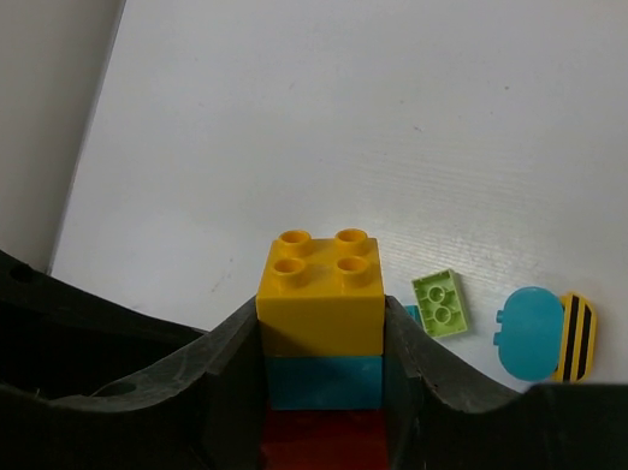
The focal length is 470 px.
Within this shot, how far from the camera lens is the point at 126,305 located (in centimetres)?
53.5

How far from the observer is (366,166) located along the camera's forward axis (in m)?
0.418

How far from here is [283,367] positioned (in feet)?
0.409

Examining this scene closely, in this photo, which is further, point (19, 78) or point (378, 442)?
point (19, 78)

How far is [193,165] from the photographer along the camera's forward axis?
1.704 ft

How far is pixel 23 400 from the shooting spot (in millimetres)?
40

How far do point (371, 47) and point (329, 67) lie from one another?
45 mm

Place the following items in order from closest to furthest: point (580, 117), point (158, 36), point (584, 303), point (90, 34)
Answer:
point (584, 303) < point (580, 117) < point (158, 36) < point (90, 34)

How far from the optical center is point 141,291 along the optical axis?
1.730 feet

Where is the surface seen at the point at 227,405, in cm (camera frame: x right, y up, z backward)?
(-1.6, -3.2, -9.0)

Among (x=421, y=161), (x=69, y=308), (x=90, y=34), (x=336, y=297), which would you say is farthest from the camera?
(x=90, y=34)

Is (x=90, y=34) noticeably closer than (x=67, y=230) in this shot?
No

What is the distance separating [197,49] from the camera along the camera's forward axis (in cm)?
54.6

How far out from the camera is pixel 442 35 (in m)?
0.404

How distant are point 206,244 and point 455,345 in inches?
10.59

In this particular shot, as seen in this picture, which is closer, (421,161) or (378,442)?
(378,442)

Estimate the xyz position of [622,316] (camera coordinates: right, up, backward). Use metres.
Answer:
(0.209, -0.056, -0.304)

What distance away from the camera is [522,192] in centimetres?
35.0

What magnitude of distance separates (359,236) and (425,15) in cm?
34.9

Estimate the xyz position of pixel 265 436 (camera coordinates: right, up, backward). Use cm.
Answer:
(-1.3, -5.4, -12.5)

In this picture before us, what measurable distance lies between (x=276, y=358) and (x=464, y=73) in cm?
34.1

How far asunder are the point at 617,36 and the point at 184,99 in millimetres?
423

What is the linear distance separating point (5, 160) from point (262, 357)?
608 mm
